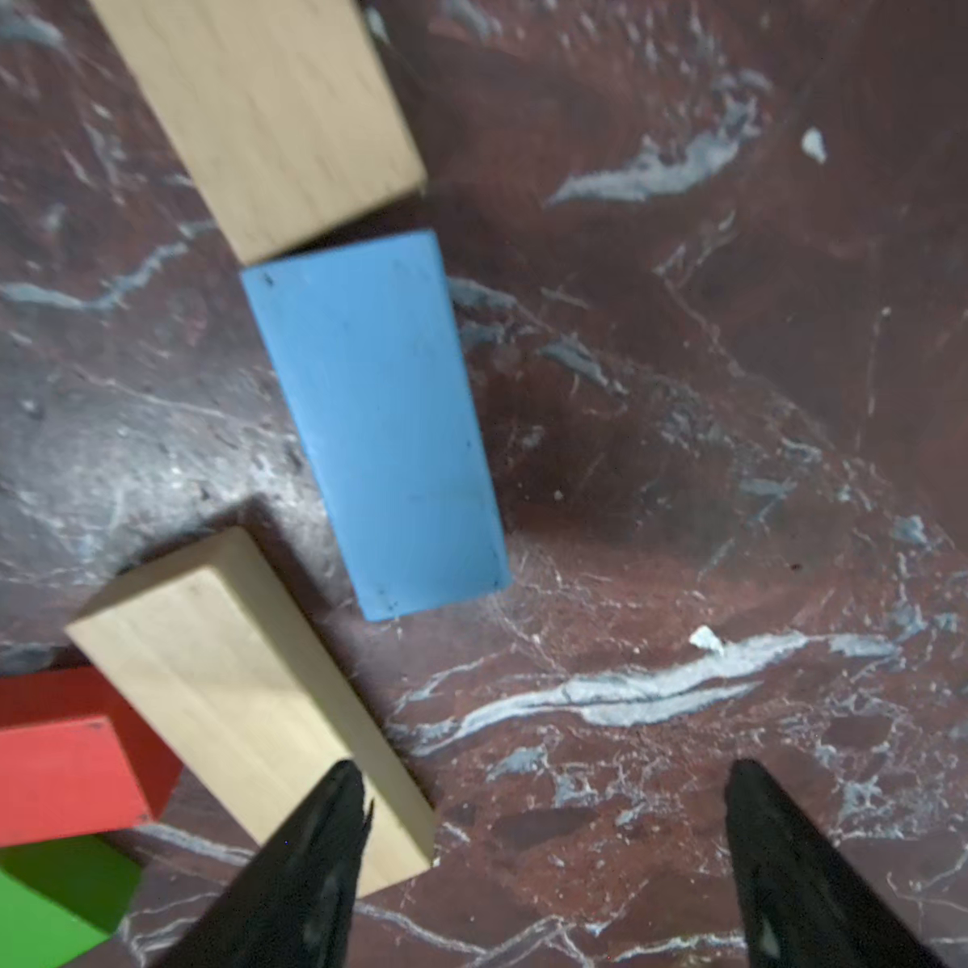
**Would a 1 centimeter advance of the TCP along its approach vector fall short of the blue block @ [354, 311]?**
Yes

**Give me the in-plane correction for aiming the gripper at the blue block @ [354, 311]. [centimeters] Use signs: + is right and up.**
(-2.9, 7.2)

**Please state the horizontal and vertical adjustment that aligns the gripper's axis with the green cube @ [19, 906]. [centimeters] Positive means right and up.**
(-11.6, -4.5)

**What's the depth of the green cube @ [19, 906] in this frame (centimeters)?**
12.0

